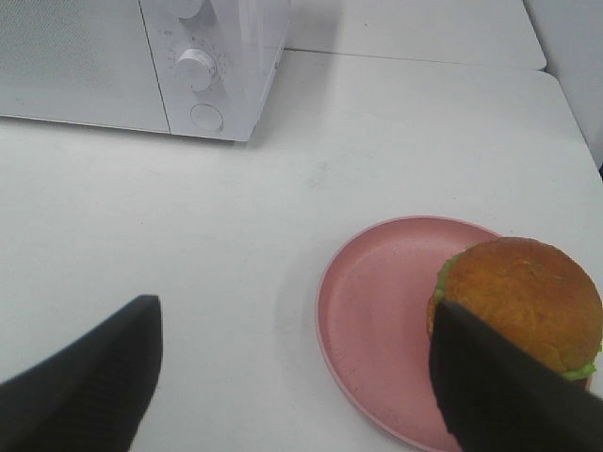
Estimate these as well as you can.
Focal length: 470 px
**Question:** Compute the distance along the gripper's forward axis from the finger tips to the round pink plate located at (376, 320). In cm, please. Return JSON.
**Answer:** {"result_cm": 22.4}

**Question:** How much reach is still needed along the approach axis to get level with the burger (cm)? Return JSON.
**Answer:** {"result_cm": 15.4}

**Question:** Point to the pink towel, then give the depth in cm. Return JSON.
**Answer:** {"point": null, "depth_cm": null}

